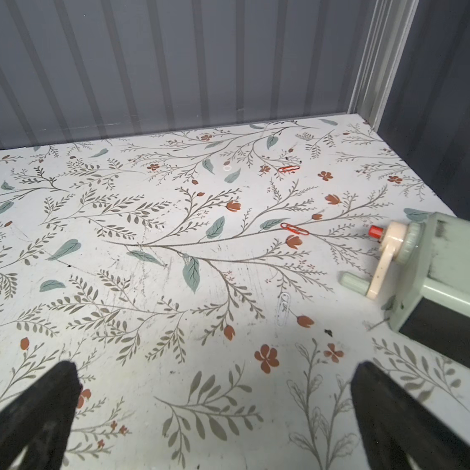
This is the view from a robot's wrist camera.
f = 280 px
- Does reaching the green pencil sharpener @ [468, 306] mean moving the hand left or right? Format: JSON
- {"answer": "right"}
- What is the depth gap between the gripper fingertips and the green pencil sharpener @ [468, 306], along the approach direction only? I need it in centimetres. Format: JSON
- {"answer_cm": 5.8}
